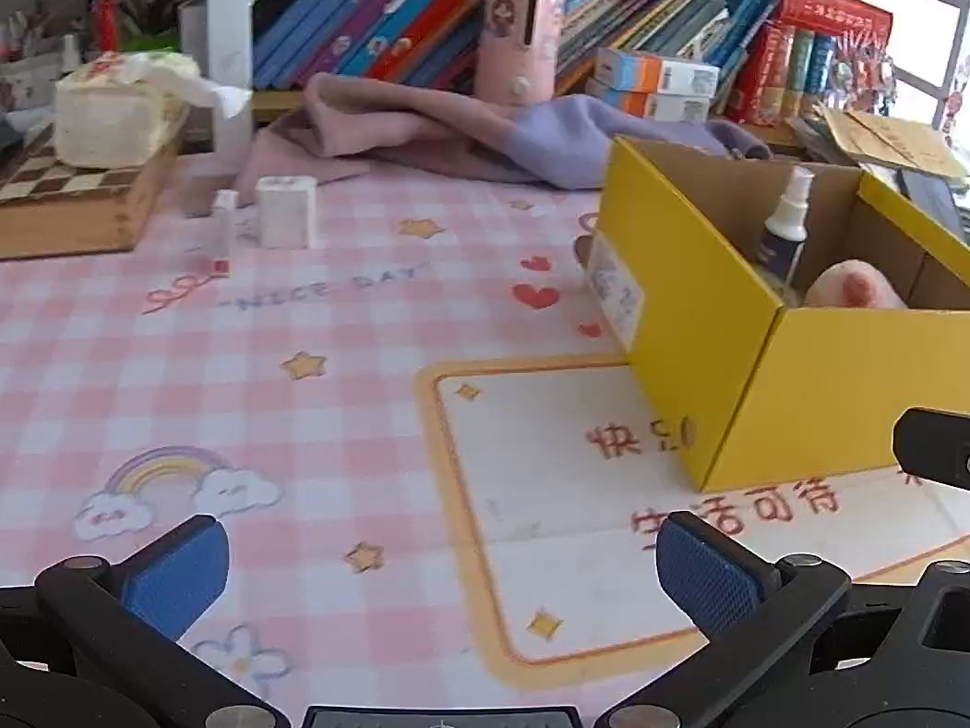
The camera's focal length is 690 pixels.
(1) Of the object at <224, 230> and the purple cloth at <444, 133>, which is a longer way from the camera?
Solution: The purple cloth.
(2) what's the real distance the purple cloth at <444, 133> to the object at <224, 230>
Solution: 26.5 cm.
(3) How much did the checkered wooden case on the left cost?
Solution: Can't tell from the photo.
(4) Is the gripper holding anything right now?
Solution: No, its jaws are open and empty.
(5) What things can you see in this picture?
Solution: Yellow box, spray bottle, books, purple cloth, tissue pack, chessboard case, small white block, patterned tablecloth, gripper.
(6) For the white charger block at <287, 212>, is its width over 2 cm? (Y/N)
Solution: Y.
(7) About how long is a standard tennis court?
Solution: A standard tennis court is about 23.77 metres (78 feet) long.
